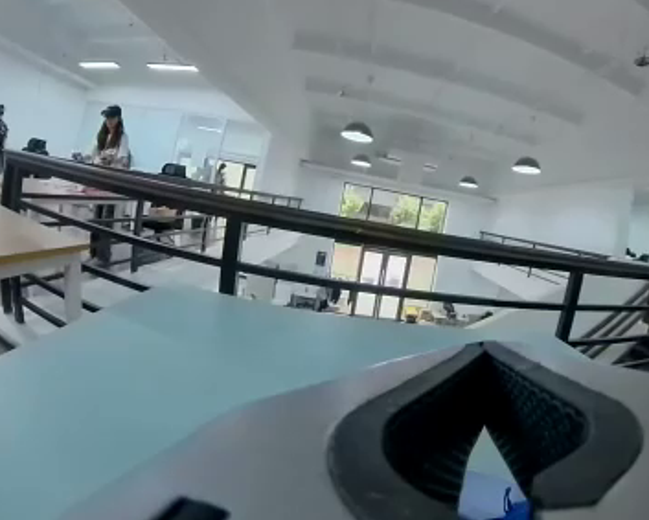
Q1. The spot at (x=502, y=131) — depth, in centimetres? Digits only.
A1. 447.6

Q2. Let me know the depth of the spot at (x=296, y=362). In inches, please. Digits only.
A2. 22.4

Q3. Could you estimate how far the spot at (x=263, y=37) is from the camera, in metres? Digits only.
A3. 3.372

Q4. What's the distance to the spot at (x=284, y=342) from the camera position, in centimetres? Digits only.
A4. 64.1

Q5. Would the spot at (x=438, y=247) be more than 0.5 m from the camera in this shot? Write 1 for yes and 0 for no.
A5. 1

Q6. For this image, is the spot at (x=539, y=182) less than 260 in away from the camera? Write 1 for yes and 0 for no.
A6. 1

